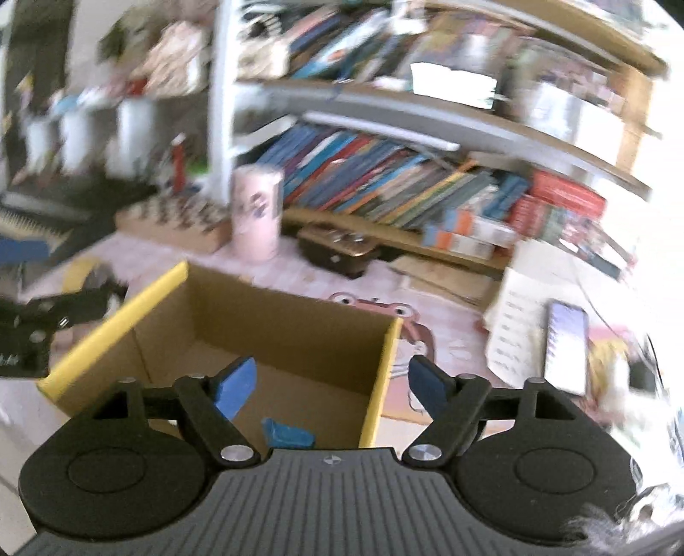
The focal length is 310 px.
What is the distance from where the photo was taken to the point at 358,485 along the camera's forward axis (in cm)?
4.8

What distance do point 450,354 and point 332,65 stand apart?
589 mm

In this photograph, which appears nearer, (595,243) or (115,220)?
(595,243)

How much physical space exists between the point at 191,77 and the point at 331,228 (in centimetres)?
46.4

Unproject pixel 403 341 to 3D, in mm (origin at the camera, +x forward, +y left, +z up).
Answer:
(437, -103, -81)

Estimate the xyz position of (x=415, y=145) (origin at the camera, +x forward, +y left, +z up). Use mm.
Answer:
(590, -174, 282)

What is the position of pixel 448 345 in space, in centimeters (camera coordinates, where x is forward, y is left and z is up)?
(44.0, -17.3, -8.9)

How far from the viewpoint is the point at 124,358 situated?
258mm

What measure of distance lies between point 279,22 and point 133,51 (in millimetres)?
742

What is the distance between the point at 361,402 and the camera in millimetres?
340

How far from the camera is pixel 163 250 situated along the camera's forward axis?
56.9cm

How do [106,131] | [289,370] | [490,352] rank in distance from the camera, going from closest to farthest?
[289,370] → [490,352] → [106,131]

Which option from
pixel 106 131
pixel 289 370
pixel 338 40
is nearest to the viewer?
pixel 289 370

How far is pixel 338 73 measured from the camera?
1.842ft

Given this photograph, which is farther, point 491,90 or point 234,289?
point 491,90

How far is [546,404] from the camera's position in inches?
2.77

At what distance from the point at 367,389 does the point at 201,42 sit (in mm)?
754

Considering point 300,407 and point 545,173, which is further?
point 545,173

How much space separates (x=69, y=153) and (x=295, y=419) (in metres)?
1.26

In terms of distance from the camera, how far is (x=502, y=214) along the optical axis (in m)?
0.60

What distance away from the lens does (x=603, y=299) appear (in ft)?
1.28

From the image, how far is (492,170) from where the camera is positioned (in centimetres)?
59.6

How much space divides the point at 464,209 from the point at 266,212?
15.74 inches
